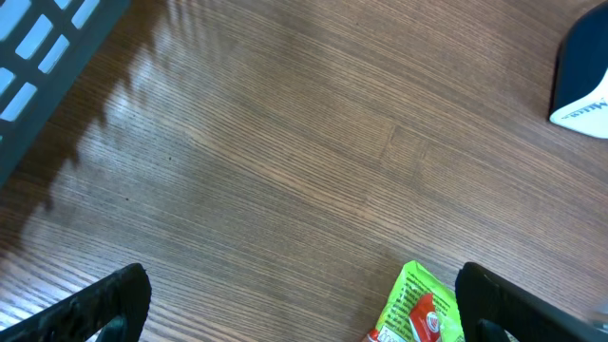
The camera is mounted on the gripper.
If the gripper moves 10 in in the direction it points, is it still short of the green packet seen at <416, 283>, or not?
Nope.
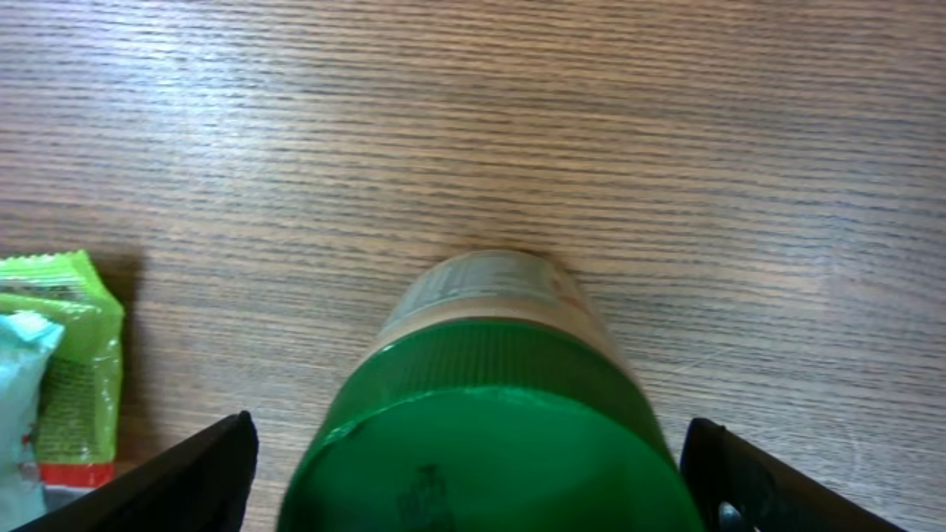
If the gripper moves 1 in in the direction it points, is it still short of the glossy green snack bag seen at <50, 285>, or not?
Yep.
